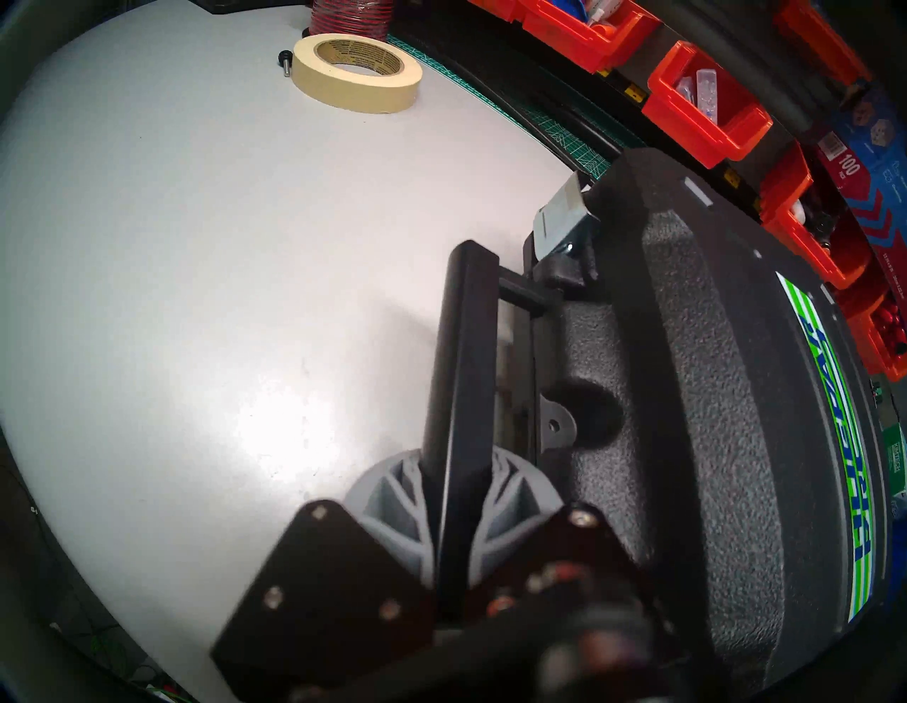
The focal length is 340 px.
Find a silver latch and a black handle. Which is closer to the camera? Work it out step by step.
Silver latch: pixel (559, 220), depth ≈ 16.3 cm
Black handle: pixel (461, 393), depth ≈ 10.9 cm
Comparison: 10.9 < 16.3
Closer: black handle
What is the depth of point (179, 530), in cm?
11.1
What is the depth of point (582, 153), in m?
0.36
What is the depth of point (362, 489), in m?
0.09
